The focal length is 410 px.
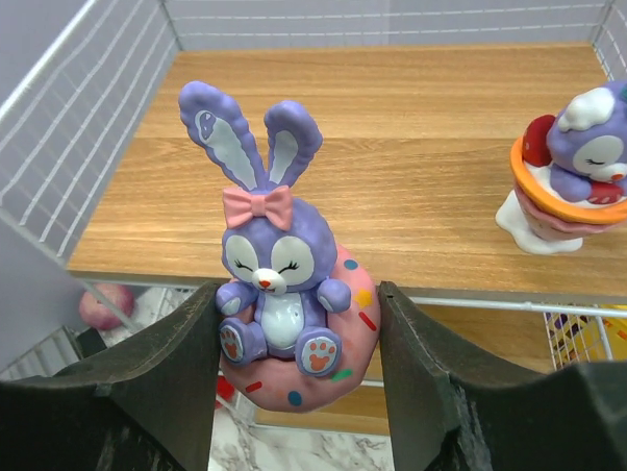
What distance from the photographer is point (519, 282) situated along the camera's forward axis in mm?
174

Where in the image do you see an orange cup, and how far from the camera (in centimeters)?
[540, 190], 14.8 centimeters

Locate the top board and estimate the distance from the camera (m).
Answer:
[422,160], 0.220 m

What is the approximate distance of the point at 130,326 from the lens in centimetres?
26.6

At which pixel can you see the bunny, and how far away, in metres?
[277, 276], 0.121 metres

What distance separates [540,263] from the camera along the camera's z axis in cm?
17.8

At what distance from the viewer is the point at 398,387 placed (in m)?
0.106

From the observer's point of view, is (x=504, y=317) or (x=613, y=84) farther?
(x=504, y=317)

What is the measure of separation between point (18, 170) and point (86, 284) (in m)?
0.069

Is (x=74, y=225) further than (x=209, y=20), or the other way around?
(x=209, y=20)

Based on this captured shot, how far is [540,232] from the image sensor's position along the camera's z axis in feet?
0.564

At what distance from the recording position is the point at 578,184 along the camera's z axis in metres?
0.142

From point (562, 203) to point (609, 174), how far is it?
0.017 meters

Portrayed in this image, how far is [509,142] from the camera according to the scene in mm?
221

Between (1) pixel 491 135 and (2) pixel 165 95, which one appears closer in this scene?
(1) pixel 491 135

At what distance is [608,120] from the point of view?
0.124 metres

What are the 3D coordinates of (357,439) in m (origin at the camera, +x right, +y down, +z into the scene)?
(0.057, 0.261, 0.520)

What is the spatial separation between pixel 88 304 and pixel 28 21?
38.7 cm

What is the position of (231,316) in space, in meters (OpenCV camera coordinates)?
(-0.026, 0.026, 0.132)

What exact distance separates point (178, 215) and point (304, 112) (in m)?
0.137
